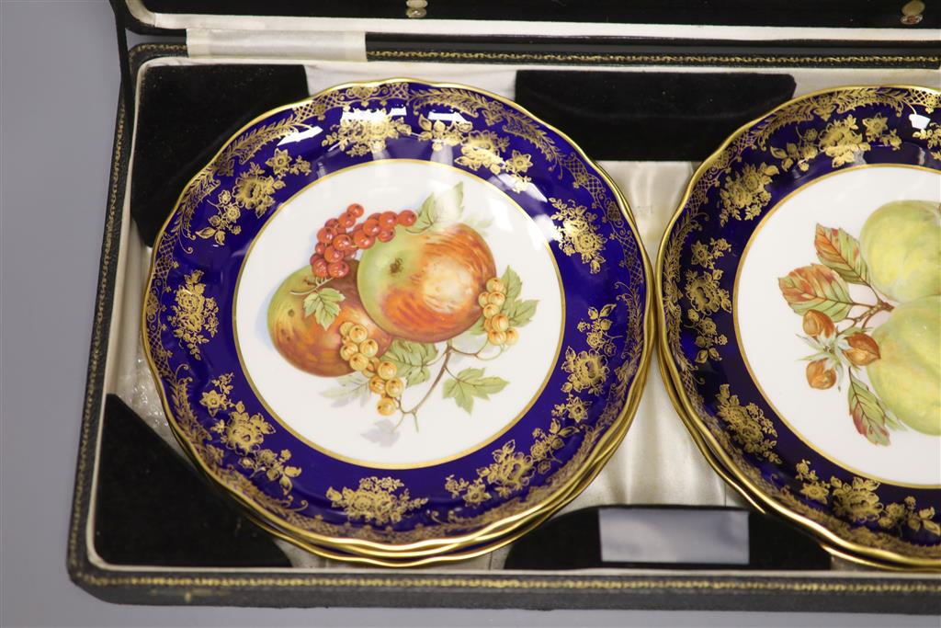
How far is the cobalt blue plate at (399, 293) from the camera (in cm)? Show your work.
Endpoints: (142, 332), (655, 332)
True span ≈ 22.4 cm
Apparent span = 655 - 142 = 513 px
Focal length ≈ 1830 px
Depth = focal length × true span / apparent span = 1830 × 22.4 / 513 = 79.9 cm
